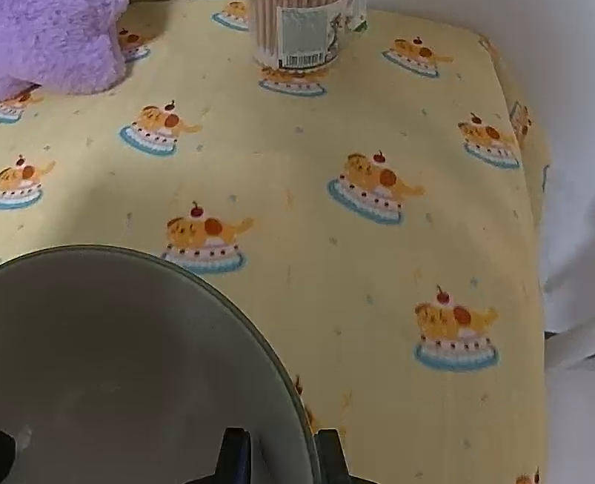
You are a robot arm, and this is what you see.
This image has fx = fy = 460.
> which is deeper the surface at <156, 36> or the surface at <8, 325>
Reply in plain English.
The surface at <156, 36>.
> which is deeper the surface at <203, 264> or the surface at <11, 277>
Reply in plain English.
The surface at <203, 264>.
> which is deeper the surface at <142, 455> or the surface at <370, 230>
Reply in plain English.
The surface at <370, 230>.
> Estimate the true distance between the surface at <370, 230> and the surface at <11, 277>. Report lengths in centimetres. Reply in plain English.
Somewhere around 14.8 centimeters.
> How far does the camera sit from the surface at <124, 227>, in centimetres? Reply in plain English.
Around 20.4 centimeters.
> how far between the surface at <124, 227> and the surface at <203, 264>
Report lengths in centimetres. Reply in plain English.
~4.4 centimeters
